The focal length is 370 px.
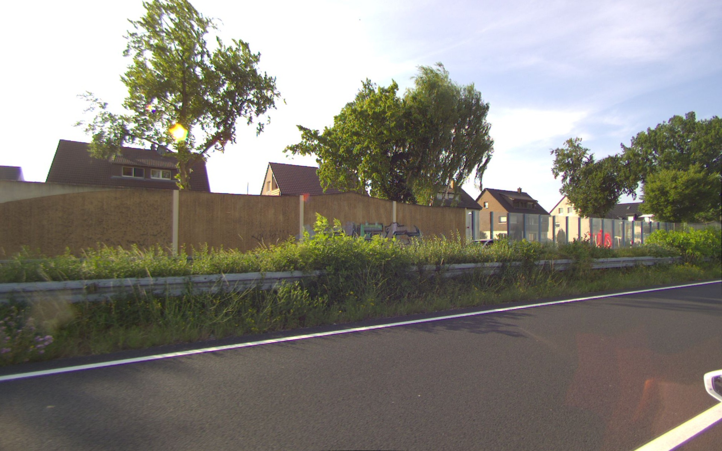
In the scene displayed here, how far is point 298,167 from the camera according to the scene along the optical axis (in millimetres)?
45961

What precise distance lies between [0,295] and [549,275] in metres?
11.3

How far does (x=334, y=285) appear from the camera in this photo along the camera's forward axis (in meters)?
6.90

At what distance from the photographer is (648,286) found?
10.2 m

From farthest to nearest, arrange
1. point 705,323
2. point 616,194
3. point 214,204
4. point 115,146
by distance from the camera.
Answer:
point 616,194
point 115,146
point 214,204
point 705,323

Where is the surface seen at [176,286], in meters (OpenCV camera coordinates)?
(-2.88, 0.87, 5.69)

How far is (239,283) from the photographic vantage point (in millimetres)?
6180

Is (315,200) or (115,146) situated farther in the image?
(115,146)

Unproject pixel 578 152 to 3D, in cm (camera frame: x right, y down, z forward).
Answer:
(2751, -934, 4735)

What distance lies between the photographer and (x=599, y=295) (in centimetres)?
852

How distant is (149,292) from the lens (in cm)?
551

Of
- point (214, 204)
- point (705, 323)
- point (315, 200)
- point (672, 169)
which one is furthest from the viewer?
point (672, 169)

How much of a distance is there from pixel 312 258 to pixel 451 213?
64.2 feet

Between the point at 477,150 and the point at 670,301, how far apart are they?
2571 cm

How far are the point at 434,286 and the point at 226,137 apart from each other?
15546mm

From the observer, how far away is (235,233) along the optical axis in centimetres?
1808

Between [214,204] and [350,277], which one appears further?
[214,204]

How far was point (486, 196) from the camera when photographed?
6368 centimetres

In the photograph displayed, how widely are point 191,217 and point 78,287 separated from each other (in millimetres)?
12705

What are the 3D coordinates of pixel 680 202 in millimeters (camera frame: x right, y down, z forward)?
(43061, -3416, 50270)

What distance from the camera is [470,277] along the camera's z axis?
8.72 m

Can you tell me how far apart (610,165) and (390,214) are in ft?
112

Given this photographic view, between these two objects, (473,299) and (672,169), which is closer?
(473,299)
